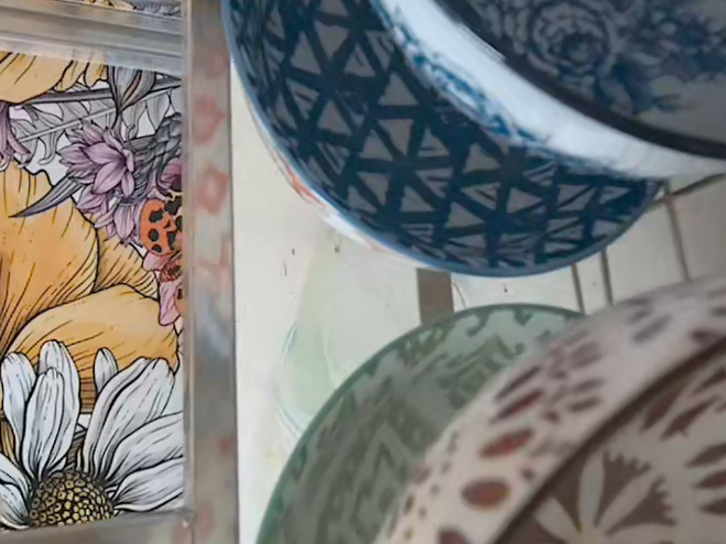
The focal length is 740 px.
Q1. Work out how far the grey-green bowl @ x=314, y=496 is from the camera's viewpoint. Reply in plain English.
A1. The grey-green bowl @ x=314, y=496 is at a depth of 5.8 inches.

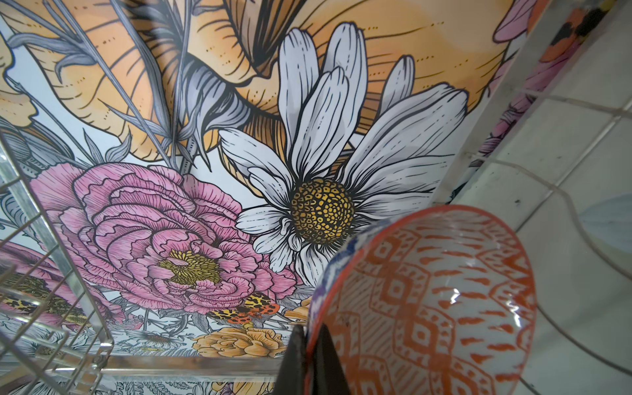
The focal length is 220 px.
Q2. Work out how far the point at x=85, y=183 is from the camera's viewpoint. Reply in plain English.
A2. The point at x=85, y=183 is at a depth of 9.1 inches.

